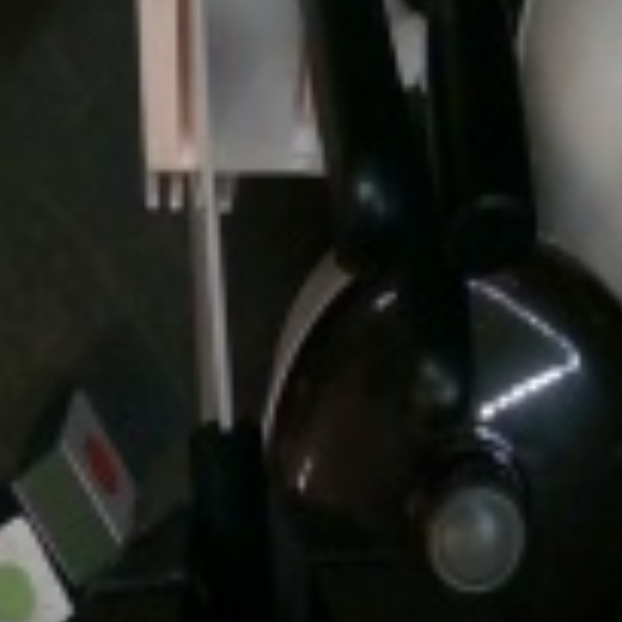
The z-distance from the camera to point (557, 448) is 0.28 meters.
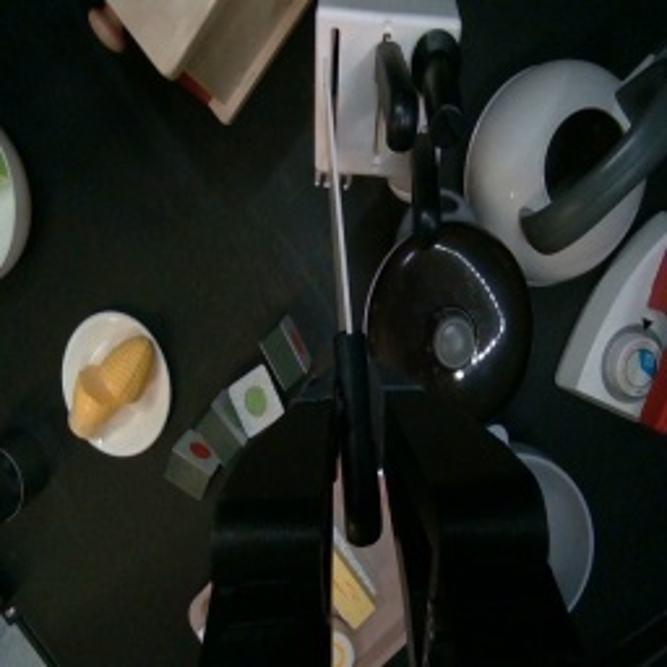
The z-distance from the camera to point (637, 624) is 0.38 meters.
